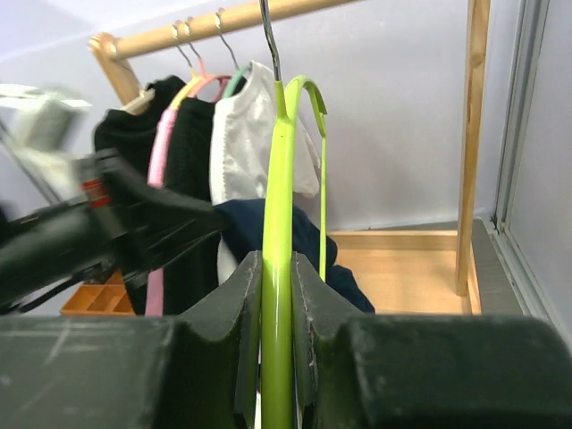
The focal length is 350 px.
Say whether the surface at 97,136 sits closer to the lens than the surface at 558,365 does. no
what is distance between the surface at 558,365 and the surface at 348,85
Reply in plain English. It comes to 76.0cm.
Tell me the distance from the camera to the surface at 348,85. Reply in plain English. Around 72.5cm.
